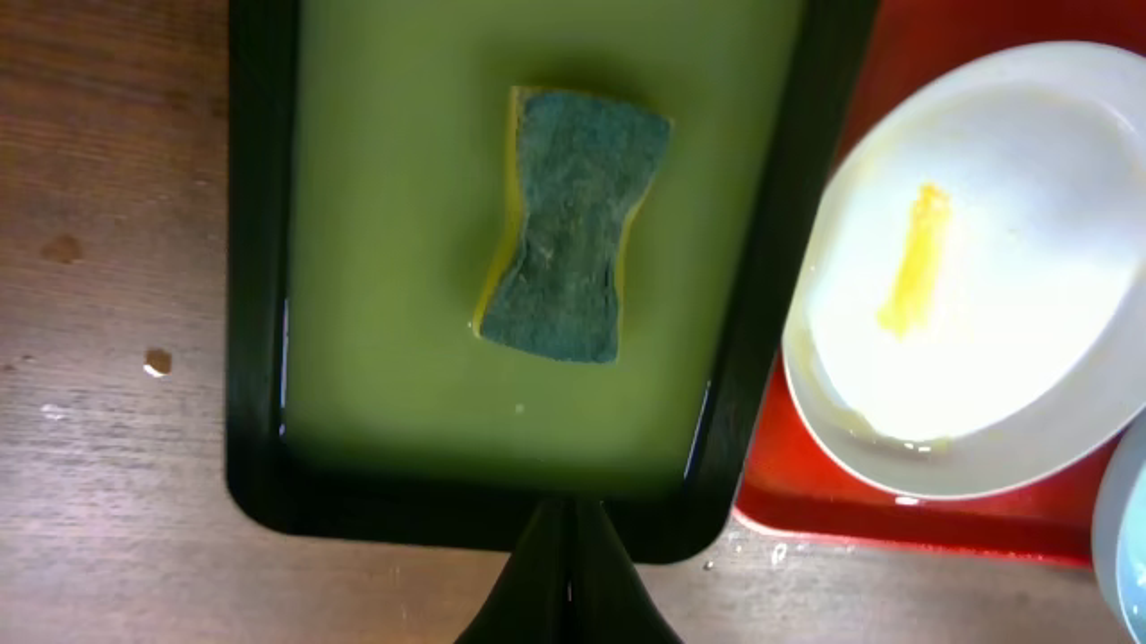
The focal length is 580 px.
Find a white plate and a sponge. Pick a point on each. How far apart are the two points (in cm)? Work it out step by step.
White plate: pixel (964, 331), depth ~ 25.6 cm
Sponge: pixel (586, 145), depth ~ 19.1 cm
Gap in the image plane ~ 18.0 cm
Depth gap = 25.6 - 19.1 = 6.5 cm
Total distance = sqrt(gap in the image plane**2 + depth gap**2) = sqrt(18.0**2 + 6.5**2) = 19.1 cm
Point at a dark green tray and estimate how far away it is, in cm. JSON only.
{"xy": [403, 510], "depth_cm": 23.5}
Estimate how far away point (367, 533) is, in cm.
21.6
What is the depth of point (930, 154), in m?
0.23
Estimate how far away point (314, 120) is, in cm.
20.3
